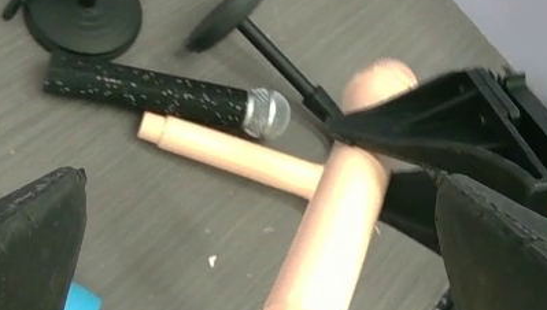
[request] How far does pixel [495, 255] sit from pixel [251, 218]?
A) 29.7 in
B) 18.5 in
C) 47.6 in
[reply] B
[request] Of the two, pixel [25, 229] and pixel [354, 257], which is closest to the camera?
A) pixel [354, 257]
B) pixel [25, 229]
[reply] B
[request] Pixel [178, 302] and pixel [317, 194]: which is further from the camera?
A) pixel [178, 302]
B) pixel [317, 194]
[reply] A
